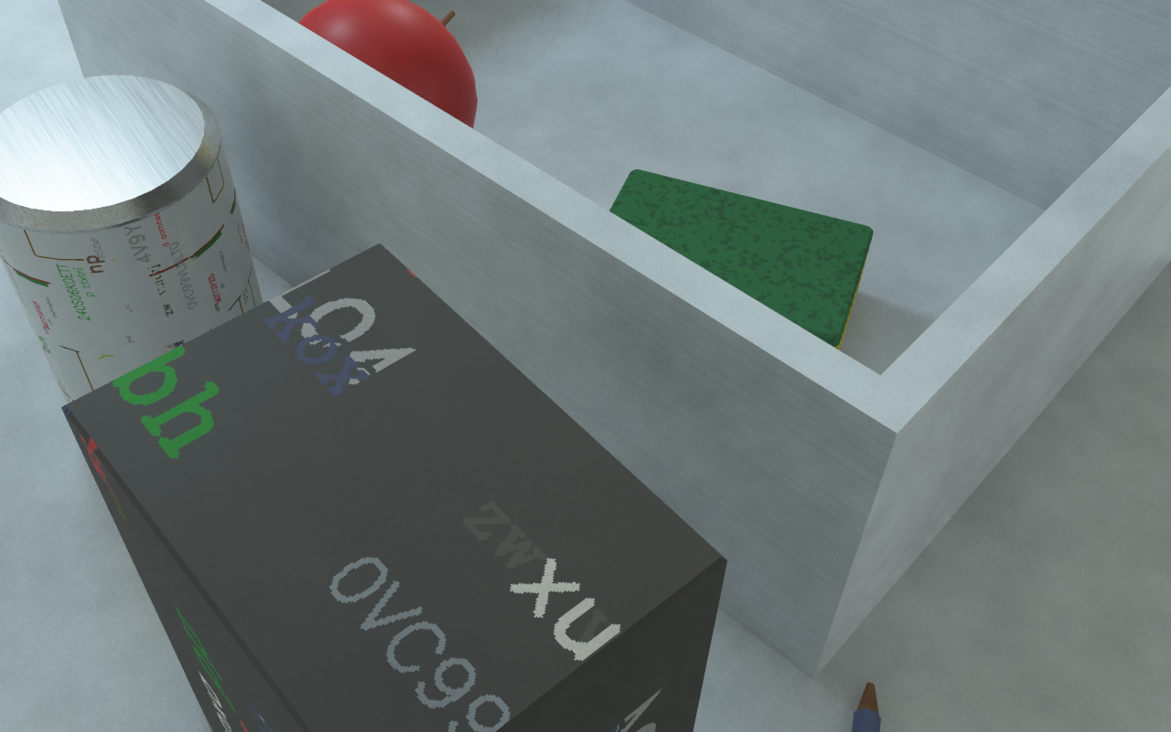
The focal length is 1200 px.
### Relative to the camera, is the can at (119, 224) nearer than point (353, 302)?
no

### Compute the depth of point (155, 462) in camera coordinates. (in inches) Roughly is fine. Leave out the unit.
8

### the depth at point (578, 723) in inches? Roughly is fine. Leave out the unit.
7

